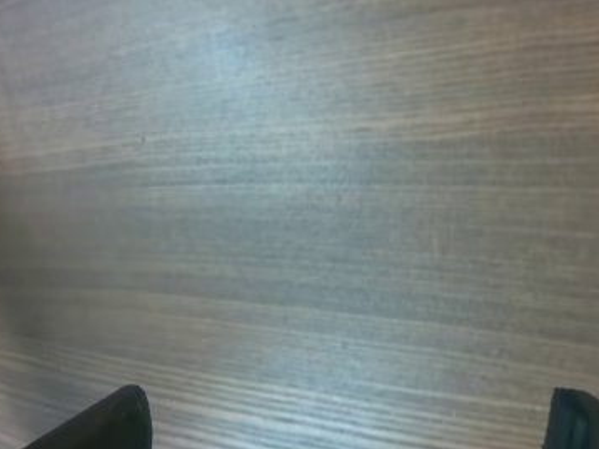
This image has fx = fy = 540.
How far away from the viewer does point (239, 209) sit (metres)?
0.290 metres.

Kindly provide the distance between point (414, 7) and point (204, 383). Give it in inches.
9.4 inches.

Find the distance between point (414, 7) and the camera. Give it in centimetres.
22.1 centimetres.

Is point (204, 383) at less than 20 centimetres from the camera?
Nope.

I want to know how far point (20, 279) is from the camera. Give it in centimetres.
40.7 centimetres.

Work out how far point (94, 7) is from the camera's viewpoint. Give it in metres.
0.318 metres.

